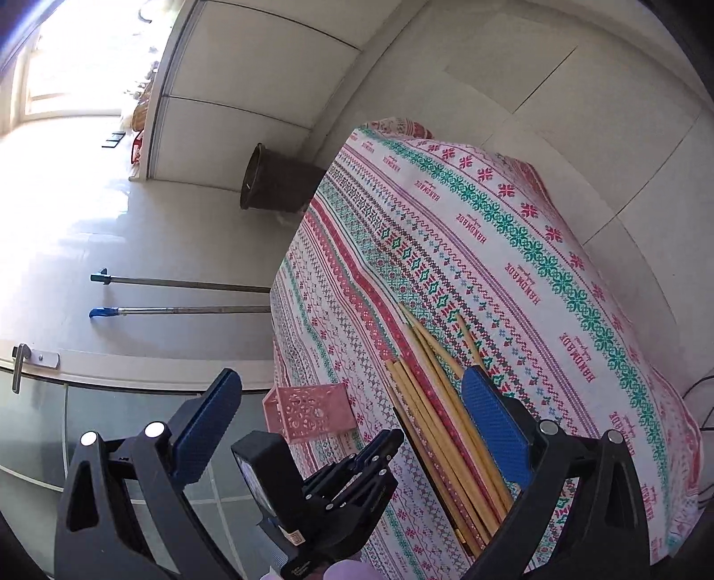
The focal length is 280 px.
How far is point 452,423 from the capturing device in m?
0.224

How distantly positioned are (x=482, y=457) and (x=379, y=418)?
0.143 m

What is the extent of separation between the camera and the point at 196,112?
0.744 meters

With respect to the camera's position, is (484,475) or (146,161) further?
(146,161)

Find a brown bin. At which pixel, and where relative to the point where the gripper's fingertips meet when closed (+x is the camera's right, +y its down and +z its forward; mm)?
(277, 183), offset (-264, -428, 756)

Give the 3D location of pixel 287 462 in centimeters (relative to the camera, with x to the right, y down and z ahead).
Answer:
(-4.6, 12.0, 16.6)

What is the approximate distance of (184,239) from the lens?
33.95 inches

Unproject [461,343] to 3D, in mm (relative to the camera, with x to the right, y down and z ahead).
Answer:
(96, 43, 227)

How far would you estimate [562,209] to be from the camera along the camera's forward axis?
34.4cm

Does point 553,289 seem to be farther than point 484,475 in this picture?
No

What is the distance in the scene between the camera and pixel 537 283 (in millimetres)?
170

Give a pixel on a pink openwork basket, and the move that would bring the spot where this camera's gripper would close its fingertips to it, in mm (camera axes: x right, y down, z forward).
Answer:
(308, 412), offset (-56, 111, 192)

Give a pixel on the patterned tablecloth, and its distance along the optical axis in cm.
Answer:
(535,267), 17.3 cm

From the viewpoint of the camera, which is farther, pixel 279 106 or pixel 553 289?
pixel 279 106

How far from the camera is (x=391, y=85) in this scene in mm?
725

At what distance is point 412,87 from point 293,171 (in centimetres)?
50.8

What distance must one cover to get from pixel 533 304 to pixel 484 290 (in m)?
0.047

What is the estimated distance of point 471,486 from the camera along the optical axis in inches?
7.36

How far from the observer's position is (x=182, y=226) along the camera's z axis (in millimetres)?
884

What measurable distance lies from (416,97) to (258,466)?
0.878 meters
